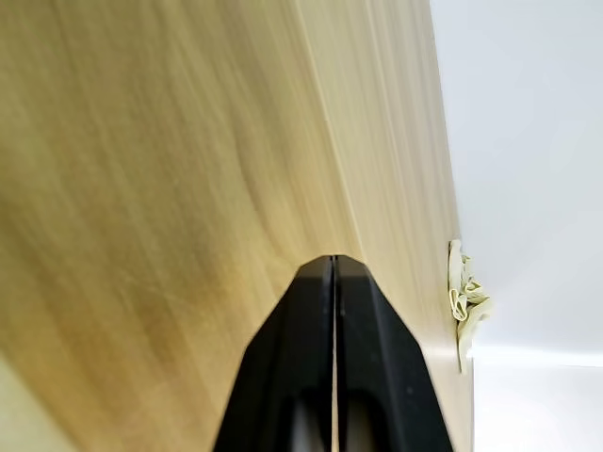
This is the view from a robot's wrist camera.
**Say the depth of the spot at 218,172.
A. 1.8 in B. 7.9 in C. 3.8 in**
C

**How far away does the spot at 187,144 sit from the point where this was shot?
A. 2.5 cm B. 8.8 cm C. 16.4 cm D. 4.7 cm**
B

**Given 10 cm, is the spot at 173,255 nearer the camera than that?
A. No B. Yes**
B

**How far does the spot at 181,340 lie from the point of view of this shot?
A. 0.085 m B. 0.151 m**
A

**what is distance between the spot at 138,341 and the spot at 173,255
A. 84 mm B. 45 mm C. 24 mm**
C

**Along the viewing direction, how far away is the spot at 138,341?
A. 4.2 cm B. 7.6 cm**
B

